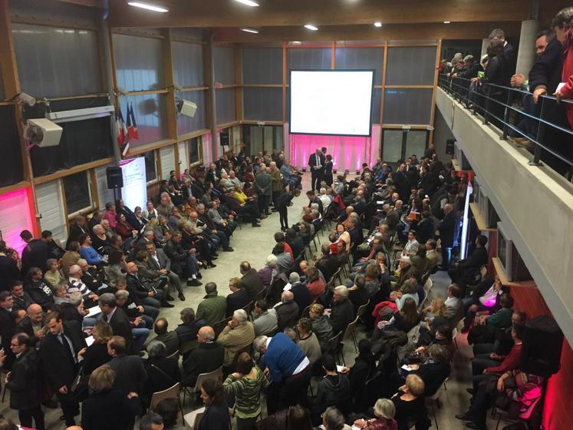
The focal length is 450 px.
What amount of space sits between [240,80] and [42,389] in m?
15.5

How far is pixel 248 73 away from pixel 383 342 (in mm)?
15270

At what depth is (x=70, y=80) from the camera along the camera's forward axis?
902cm

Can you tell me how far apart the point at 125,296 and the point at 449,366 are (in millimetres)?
3871

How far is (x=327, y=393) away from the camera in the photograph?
14.4 feet

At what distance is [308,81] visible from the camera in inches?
656

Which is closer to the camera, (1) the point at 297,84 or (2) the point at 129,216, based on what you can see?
(2) the point at 129,216

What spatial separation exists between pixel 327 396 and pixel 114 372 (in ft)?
6.50

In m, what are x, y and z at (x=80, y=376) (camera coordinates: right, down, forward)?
(-2.20, 1.73, 4.84)

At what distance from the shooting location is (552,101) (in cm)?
323

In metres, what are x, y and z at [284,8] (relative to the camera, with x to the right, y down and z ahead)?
(-0.03, -4.01, 8.76)

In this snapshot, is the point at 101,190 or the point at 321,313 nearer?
the point at 321,313

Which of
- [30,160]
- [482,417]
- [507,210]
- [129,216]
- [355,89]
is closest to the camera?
[507,210]

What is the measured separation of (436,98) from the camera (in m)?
15.5

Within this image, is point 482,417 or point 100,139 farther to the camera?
point 100,139

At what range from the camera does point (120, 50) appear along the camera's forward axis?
10656 millimetres

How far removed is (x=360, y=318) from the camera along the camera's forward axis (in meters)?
6.84

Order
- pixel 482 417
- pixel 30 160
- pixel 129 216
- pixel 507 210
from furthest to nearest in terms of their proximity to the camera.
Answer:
pixel 129 216, pixel 30 160, pixel 482 417, pixel 507 210

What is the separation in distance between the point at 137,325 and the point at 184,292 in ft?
7.67

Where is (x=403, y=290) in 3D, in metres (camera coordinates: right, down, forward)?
(1.59, 1.03, 6.14)

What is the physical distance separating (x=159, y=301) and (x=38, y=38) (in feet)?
17.1

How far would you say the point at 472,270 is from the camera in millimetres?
7289

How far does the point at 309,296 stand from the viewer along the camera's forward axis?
6.38 metres
